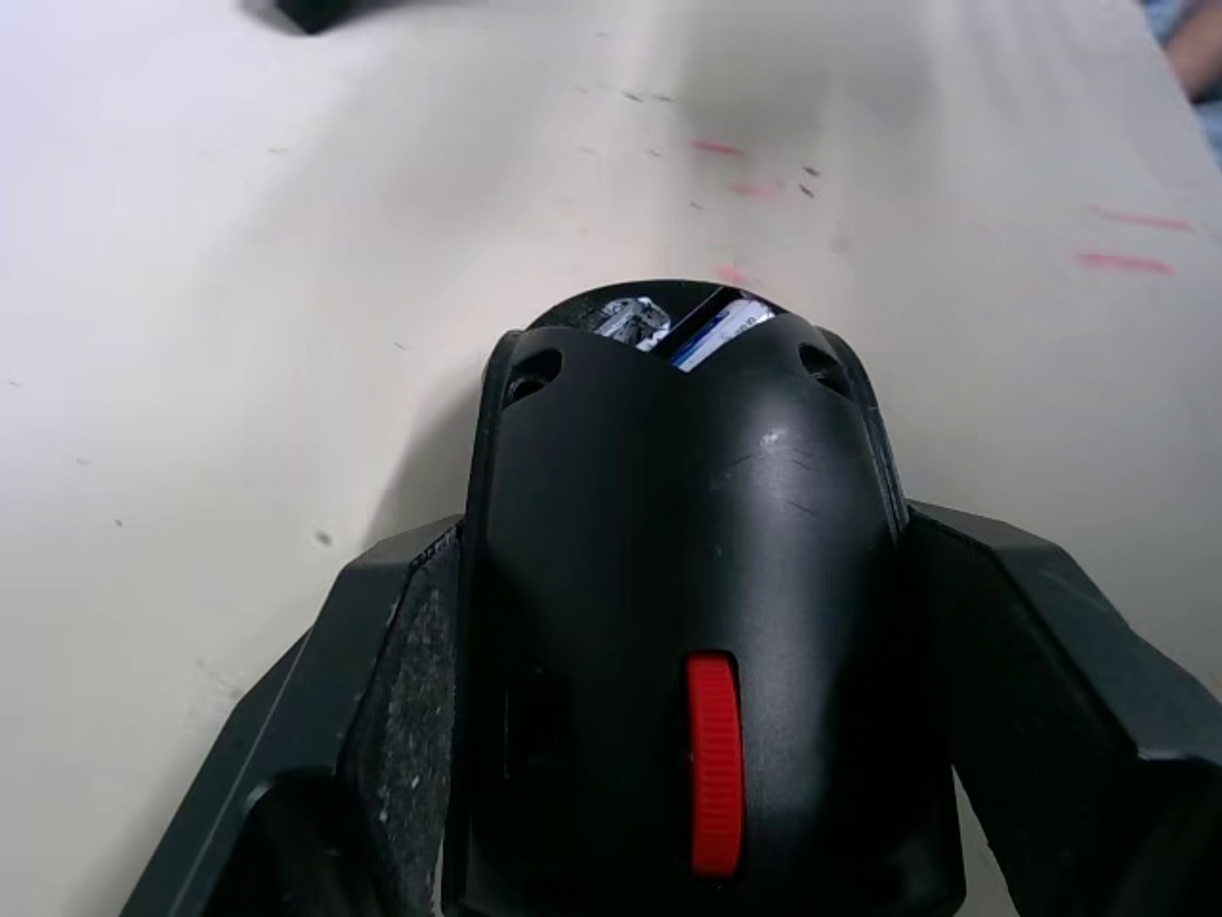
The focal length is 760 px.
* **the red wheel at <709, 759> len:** 2cm
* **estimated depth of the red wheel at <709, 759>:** 7cm
